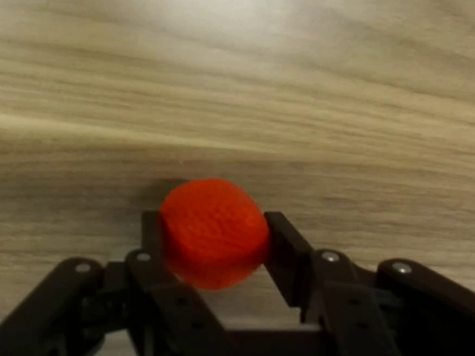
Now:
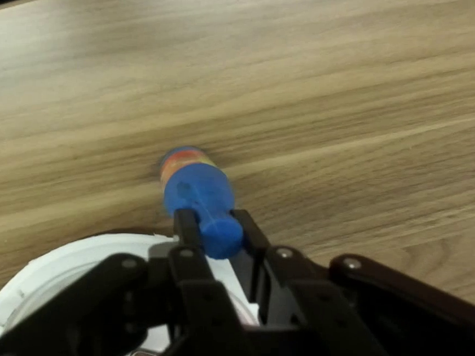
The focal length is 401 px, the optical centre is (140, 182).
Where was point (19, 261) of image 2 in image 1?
out of view
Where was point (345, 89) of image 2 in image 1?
[113, 51]
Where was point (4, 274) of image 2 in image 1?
out of view
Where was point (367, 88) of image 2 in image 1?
[142, 61]
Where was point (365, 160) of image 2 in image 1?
[120, 159]
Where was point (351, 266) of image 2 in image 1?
on the gripper
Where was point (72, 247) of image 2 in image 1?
out of view
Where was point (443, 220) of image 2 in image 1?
hidden
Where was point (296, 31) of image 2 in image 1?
out of view
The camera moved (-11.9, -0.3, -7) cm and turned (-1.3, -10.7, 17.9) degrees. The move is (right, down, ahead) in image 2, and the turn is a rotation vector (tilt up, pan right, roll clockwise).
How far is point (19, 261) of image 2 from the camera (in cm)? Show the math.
In image 1: out of view, so can't triangulate
Estimated depth ≈ 26.7 cm
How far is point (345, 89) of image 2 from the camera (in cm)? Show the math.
In image 1: (113, 51)
Lens distortion: small
With the camera's turn undone = (113, 51) rotated by (1.3, 10.7, -17.9) degrees = (146, 45)
Parallax in x = 146 − 345 = -199 px
Pixels from centre = 146 − 140 = 6 px
Depth = (focal length × move right − pixels from centre × move ahead) ÷ parallax = (401 × (-11.9) − 6 × (-7)) ÷ (-199) = (-4771.9 − (-42)) ÷ (-199) = -4729.9 ÷ (-199) = 23.8 cm
